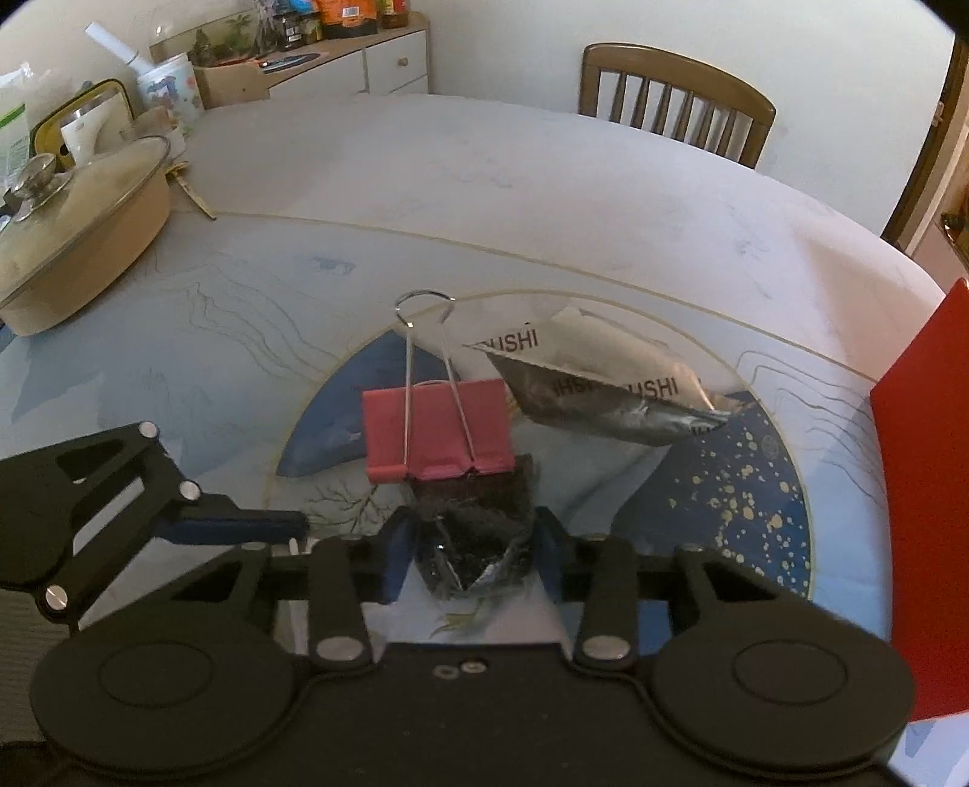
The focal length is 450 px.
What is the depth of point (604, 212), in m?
0.298
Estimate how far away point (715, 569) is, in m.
0.078
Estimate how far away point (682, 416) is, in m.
0.137
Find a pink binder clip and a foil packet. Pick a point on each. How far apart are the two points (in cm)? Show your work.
Pink binder clip: at (435, 430), depth ≈ 14.6 cm
Foil packet: at (576, 370), depth ≈ 14.6 cm
Difference in the image plane ≈ 5.0 cm
Depth difference = 14.6 − 14.6 = 0.0 cm
Distance = √(difference in the image plane² + depth difference²) = √(5.0² + 0.0²) = 5.0 cm
